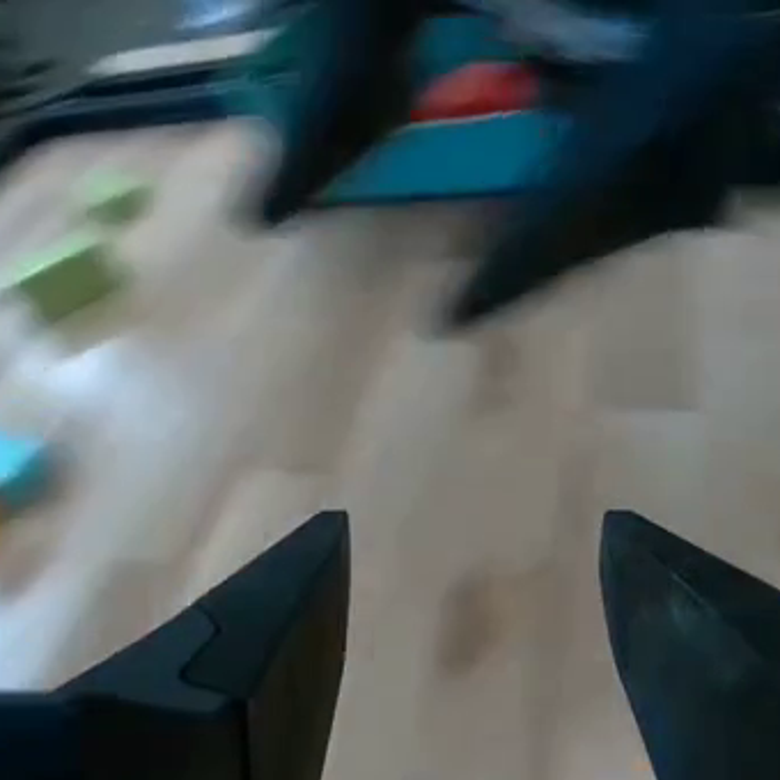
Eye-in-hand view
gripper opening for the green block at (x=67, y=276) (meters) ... 0.05
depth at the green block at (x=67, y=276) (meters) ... 0.43
